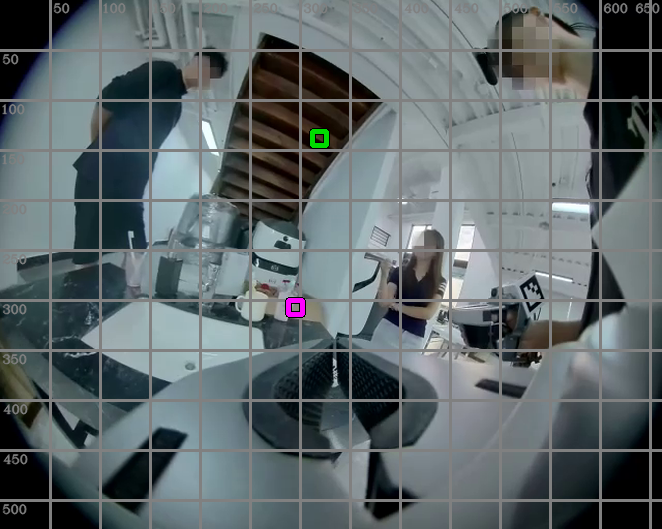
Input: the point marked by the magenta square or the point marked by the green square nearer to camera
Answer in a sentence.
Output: Of the point marked by the magenta square and the point marked by the green square, the shallower in depth is the point marked by the magenta square.
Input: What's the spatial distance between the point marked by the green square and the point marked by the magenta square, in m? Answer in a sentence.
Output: Going straight from the point marked by the green square to the point marked by the magenta square covers 1.73 meters.
